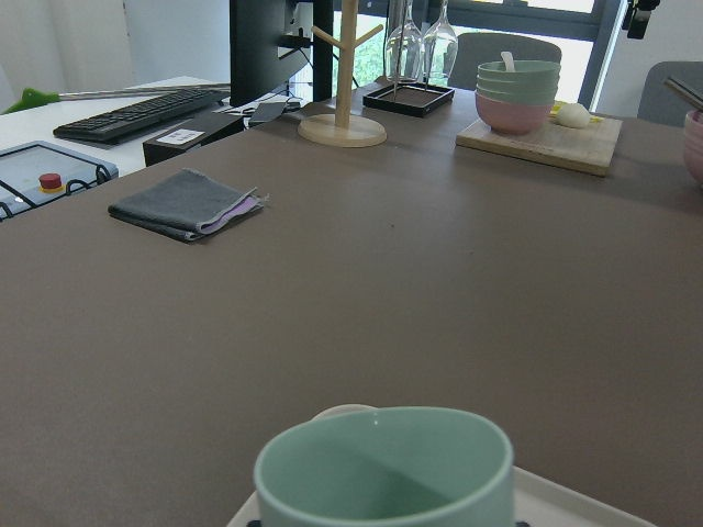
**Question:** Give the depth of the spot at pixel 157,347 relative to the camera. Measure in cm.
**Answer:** 37.8 centimetres.

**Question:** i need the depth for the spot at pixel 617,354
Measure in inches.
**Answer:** 16.1 inches.

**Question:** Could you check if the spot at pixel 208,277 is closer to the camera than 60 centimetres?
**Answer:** Yes.

